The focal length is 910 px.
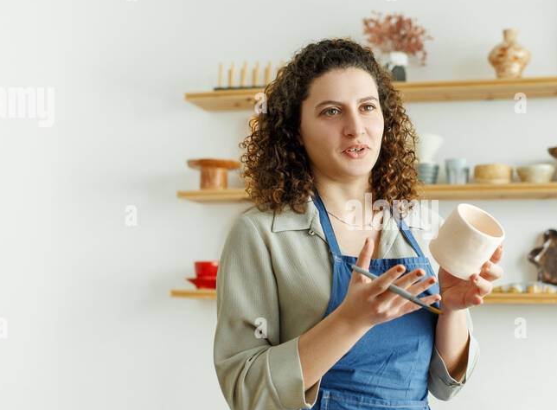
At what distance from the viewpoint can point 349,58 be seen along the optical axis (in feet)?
5.99

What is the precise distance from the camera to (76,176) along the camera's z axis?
3.49 m

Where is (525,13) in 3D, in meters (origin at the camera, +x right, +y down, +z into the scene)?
(0.85, -0.66, 3.09)

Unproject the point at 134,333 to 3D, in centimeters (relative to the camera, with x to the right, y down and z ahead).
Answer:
(-52, 47, 338)

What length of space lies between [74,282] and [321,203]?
184cm

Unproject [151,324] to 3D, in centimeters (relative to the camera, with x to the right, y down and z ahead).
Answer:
(-45, 44, 337)

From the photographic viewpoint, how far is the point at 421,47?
3102 mm

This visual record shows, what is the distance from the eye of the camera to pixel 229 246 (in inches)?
68.3

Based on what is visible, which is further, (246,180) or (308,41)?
(308,41)

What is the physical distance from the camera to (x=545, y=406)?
2.91m

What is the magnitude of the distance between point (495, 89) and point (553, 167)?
0.32 meters

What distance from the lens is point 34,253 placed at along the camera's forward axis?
3.47 metres

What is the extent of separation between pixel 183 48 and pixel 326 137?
1833mm

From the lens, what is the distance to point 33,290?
3458 millimetres

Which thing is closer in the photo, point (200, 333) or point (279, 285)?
point (279, 285)

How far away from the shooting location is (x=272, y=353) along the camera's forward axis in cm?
155

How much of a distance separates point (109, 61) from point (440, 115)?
1.26m

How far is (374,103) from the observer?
177 centimetres

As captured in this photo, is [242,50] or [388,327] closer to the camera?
[388,327]

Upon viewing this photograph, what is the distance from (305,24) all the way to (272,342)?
189 centimetres

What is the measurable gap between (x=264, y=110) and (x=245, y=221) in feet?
1.08
